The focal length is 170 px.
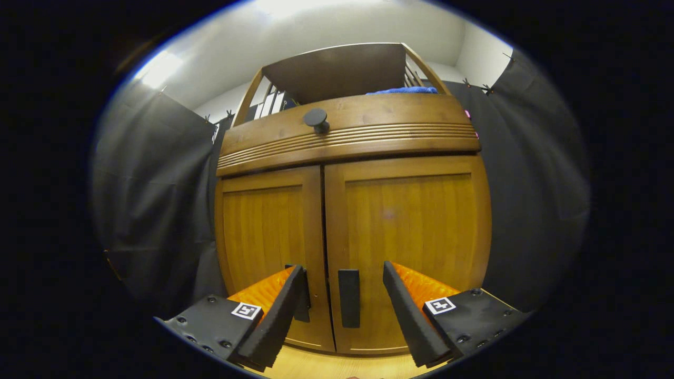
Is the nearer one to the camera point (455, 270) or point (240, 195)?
point (455, 270)

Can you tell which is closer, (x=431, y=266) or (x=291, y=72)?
(x=431, y=266)

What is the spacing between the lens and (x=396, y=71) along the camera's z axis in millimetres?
512

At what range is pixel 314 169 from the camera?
0.975 ft

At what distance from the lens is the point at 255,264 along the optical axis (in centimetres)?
30.3

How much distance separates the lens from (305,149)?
30.0 centimetres

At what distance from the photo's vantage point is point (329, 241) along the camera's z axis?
272mm

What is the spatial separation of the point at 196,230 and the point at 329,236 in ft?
3.628

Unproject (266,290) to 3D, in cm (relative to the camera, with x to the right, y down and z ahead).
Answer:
(-5.2, 8.0, 9.7)

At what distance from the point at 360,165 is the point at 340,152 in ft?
0.142

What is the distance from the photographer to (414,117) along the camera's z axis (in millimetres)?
264

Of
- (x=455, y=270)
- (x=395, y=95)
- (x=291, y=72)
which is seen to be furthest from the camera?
(x=291, y=72)

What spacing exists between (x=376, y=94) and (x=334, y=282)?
428mm

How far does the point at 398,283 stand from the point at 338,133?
0.280 meters

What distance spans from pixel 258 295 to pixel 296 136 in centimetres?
30.9

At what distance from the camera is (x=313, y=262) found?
0.905ft

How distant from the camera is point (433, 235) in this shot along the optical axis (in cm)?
22.9

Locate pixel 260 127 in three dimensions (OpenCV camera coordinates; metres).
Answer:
(-0.183, -0.180, 0.344)

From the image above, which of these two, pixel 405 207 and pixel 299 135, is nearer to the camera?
pixel 405 207

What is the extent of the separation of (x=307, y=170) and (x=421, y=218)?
216 millimetres

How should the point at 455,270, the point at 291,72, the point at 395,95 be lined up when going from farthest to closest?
the point at 291,72
the point at 395,95
the point at 455,270

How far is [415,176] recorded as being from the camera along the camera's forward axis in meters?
0.252

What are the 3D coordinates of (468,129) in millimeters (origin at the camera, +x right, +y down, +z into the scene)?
(253, -140, 230)
